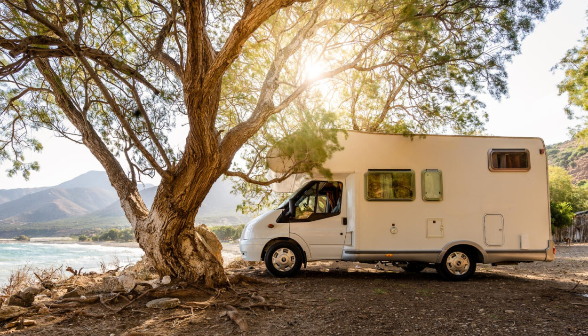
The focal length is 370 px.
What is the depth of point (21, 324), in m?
4.234
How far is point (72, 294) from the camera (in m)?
5.441
